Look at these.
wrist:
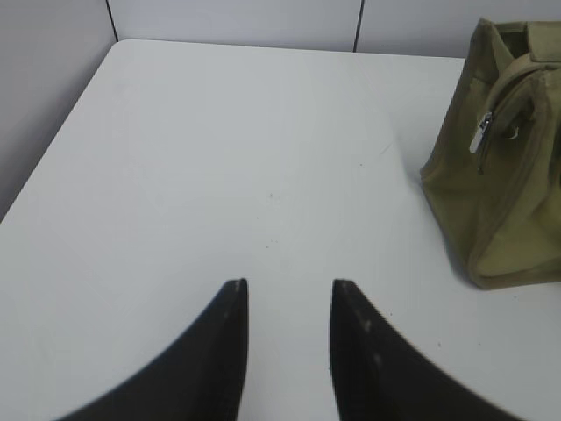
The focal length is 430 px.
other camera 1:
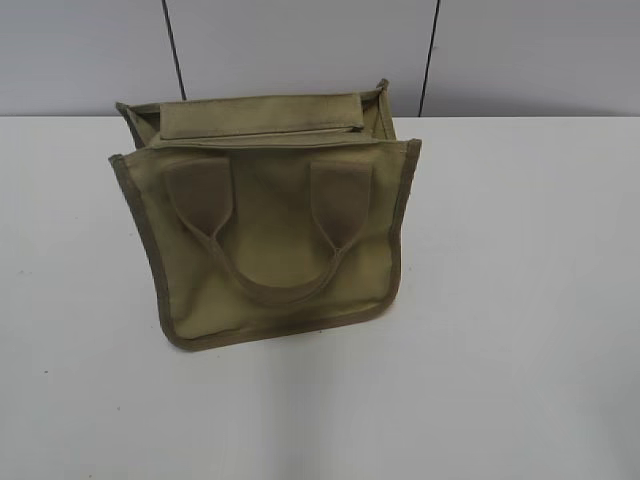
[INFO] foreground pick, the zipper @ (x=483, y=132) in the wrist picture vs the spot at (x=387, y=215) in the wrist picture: The zipper @ (x=483, y=132) in the wrist picture.
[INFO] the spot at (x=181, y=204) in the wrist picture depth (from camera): 454mm.
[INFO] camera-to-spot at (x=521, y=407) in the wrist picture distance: 328mm.
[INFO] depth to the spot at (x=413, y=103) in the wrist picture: 592mm.
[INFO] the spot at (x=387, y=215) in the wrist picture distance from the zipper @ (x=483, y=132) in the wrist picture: 126mm.
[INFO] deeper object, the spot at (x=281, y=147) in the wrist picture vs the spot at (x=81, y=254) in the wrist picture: The spot at (x=281, y=147) in the wrist picture.
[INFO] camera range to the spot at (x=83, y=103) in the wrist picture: 570mm.
